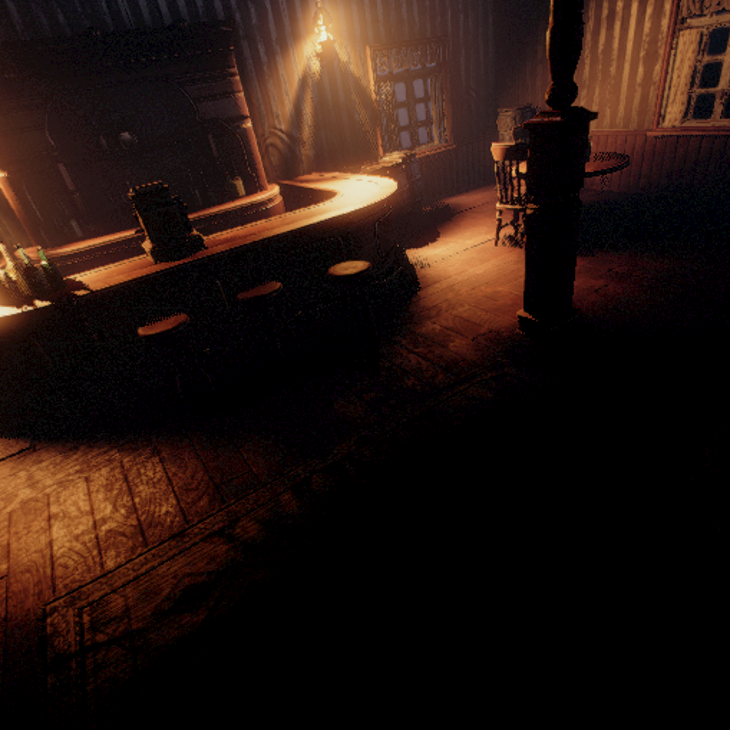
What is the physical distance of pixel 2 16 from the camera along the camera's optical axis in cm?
523

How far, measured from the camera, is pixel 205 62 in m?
5.97

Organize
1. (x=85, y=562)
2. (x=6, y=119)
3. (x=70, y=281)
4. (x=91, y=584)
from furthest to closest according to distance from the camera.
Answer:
(x=6, y=119) > (x=70, y=281) > (x=85, y=562) > (x=91, y=584)

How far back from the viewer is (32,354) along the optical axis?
3954 mm

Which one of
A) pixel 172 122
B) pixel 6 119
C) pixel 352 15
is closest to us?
pixel 6 119

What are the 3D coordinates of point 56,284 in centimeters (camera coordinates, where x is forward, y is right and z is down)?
(405, -260, -66)

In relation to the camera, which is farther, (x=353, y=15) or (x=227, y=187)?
(x=353, y=15)

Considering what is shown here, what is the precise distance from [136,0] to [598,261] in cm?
612

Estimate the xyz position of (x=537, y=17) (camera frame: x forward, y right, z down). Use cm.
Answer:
(768, 277, -550)

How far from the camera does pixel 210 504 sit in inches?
114

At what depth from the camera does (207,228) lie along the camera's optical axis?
244 inches

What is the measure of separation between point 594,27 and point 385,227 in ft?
15.9

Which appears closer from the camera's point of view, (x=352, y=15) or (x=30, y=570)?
(x=30, y=570)

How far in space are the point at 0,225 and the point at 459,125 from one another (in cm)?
728

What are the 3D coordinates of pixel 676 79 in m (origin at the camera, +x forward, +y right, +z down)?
(6.29, 4.17, -3.78)

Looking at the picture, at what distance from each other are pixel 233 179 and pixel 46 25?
233 centimetres

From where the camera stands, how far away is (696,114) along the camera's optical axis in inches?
734

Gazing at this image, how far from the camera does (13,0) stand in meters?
5.24

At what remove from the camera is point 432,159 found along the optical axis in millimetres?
8597

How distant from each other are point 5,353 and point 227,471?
2.33 m

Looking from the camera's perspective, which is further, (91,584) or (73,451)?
(73,451)

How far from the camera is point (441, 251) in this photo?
20.8ft

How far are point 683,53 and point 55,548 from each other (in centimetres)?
860
